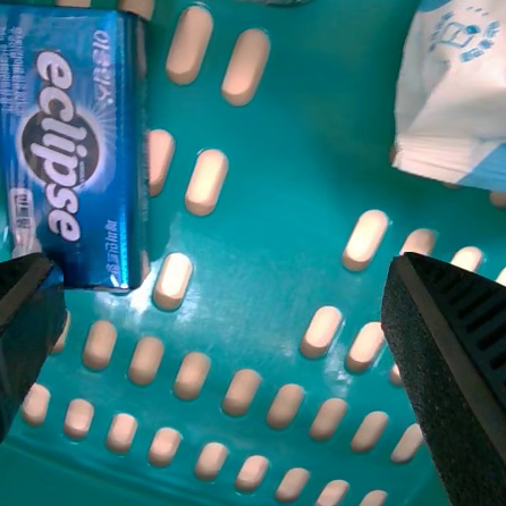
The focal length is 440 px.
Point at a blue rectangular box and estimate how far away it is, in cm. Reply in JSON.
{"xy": [68, 75], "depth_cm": 11.6}
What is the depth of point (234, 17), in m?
0.130
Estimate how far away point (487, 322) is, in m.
0.086
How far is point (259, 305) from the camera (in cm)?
15.9
